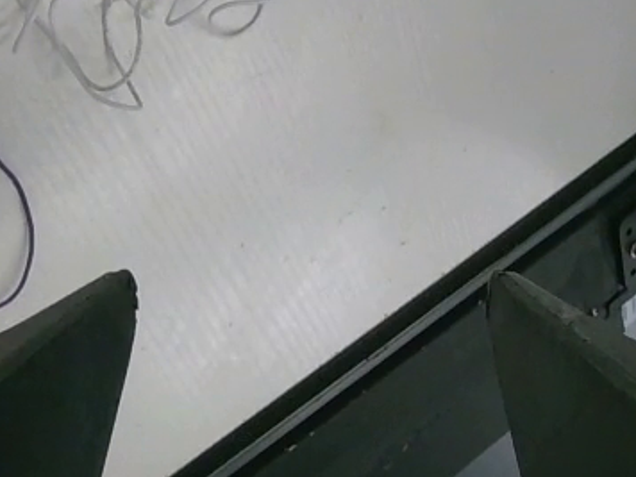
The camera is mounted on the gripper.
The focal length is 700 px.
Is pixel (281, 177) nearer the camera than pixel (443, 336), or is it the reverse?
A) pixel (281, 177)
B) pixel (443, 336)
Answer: A
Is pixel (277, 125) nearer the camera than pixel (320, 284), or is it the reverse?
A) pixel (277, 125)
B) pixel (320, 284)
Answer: A
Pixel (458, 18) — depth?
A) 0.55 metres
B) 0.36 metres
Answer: B
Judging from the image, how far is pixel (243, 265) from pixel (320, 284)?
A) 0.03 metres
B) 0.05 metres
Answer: B
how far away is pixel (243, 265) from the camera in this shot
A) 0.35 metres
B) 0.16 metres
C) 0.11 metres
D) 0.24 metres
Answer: A
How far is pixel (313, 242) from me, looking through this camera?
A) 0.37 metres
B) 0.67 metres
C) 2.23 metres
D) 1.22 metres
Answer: A
